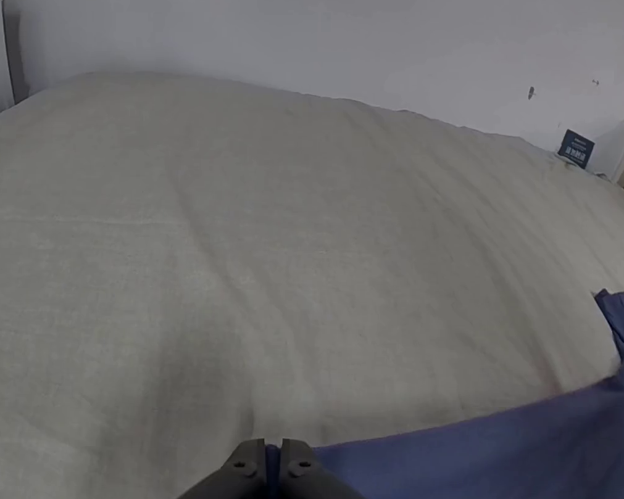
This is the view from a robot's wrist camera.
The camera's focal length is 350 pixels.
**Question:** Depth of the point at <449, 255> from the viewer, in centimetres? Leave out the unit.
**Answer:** 37

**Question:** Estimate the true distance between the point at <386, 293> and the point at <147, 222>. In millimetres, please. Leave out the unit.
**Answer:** 229

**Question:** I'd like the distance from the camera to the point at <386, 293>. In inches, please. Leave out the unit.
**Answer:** 12

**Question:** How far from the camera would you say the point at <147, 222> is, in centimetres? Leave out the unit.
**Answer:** 31

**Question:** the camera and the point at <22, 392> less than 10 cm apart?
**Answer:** No

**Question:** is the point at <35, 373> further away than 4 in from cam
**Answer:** Yes

